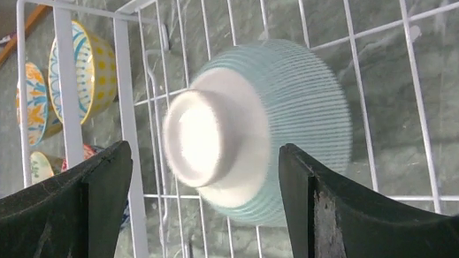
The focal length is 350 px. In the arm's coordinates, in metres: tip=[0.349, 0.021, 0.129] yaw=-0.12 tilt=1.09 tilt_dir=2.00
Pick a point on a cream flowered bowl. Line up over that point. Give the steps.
Cream flowered bowl: pixel (94, 56)
Going straight down, the gripper lands at: (245, 141)
Offset right in the image ≈ -0.238 m
Offset up in the image ≈ 0.065 m
Image right, in the arm's axes = (cos(yaw), sin(yaw)) = (cos(-0.12), sin(-0.12)) = (0.993, -0.120)
Image up, in the arm's axes = (-sin(yaw), cos(yaw)) = (0.120, 0.993)
Move = offset right × image right + offset up × image up = -0.238 × (0.993, -0.120) + 0.065 × (0.120, 0.993) = (-0.229, 0.093) m
Target = tip + move = (0.349, 0.021) + (-0.229, 0.093) = (0.120, 0.114) m
Distance to move = √((-0.229)² + 0.093²) = 0.247 m
Already lined up (within 0.02 m)? 0.247 ≥ 0.02, so no
